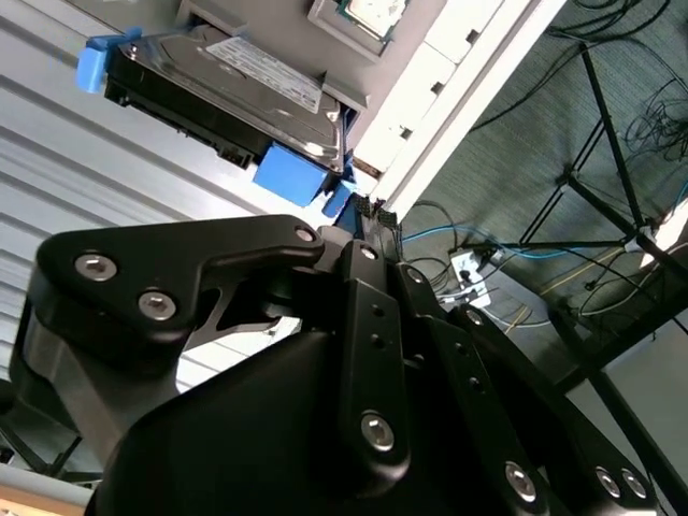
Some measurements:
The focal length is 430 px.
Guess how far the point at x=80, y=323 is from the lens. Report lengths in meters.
0.067 m
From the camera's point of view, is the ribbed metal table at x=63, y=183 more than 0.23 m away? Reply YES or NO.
YES
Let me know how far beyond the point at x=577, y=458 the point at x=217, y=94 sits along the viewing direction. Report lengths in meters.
0.089 m
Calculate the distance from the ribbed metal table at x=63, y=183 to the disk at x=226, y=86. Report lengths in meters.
0.249 m
